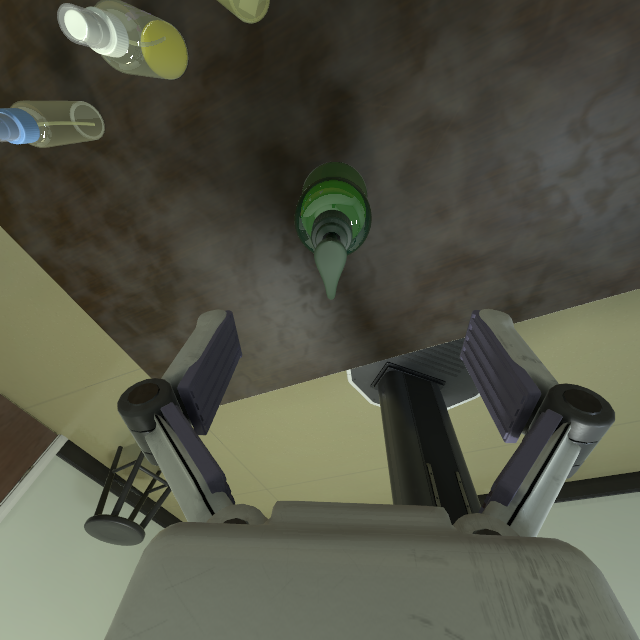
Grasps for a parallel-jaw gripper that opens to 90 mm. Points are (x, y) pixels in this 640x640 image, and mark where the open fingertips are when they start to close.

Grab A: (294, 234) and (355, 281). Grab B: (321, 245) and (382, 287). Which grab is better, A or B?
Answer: A

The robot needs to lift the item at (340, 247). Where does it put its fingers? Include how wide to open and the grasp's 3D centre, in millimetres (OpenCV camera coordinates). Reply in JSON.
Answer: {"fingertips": [[302, 255], [359, 256]], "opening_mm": 42, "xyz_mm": [8, -47, 232]}

